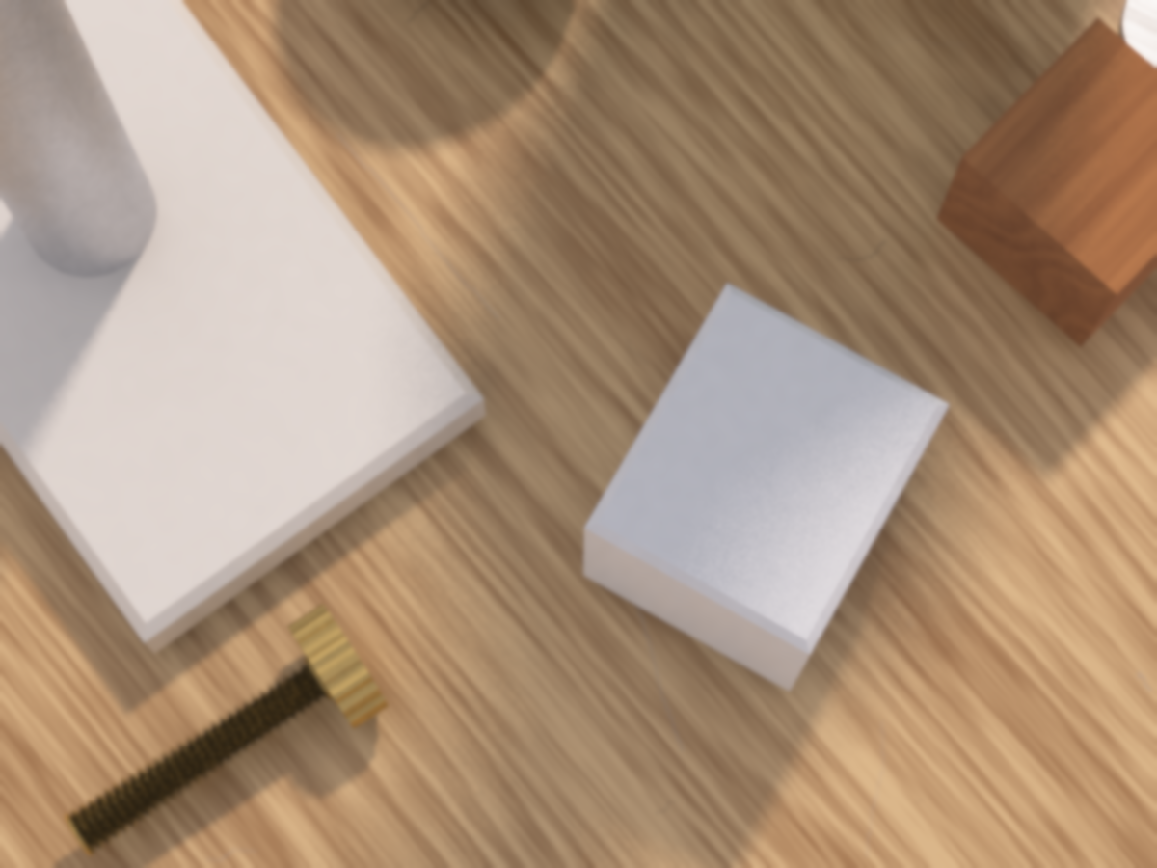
| sensor-to-block located at 1068,185 distance | 43.3 cm |
| the bolt located at 235,733 distance to camera | 43.3 cm |
| depth to the surface at 254,338 | 44.4 cm |
| the surface at 88,163 vs the surface at 445,51 nearer | the surface at 88,163 |
| estimated depth of the surface at 223,539 | 43.7 cm |
| the surface at 1064,248 camera depth | 43.0 cm |
